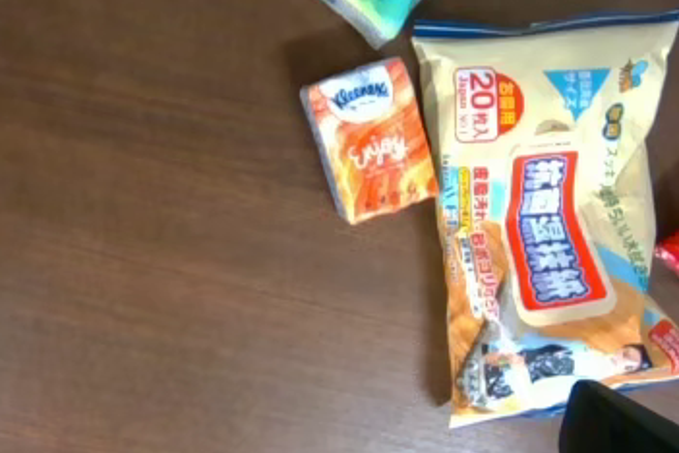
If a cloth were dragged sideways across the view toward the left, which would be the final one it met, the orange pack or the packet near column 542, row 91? the orange pack
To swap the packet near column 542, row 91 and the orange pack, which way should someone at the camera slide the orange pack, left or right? right
